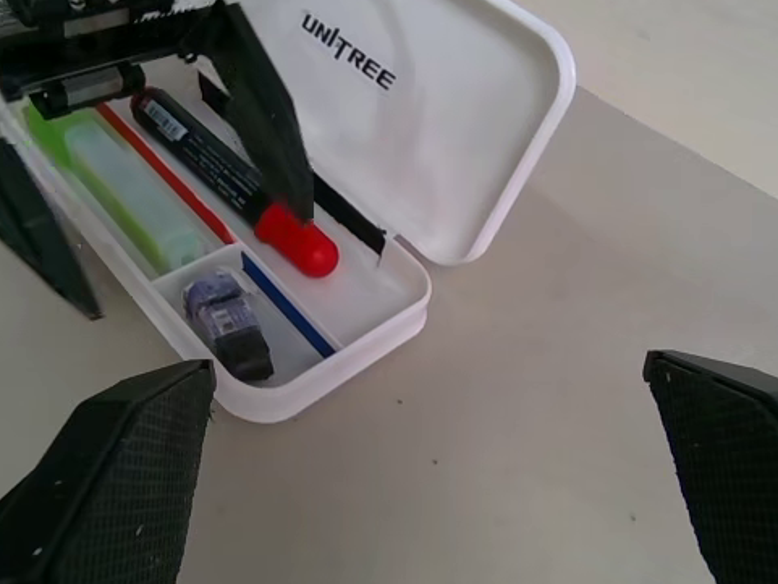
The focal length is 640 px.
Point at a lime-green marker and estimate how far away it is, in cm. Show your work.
Pixel: (76, 143)
Edge pixels: (95, 199), (137, 159)
Apparent size = sqrt((137 - 95)^2 + (199 - 159)^2) = 58 px
Real size: about 2.2 cm
Distance = focal length * real size / apparent size = 640 * 2.2 / 58 = 24.3 cm
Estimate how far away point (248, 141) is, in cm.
23.5
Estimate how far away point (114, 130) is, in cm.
26.5
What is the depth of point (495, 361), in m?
0.24
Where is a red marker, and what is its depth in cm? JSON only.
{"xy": [235, 180], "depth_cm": 25.2}
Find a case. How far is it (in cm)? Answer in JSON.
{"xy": [432, 91], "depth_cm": 22.5}
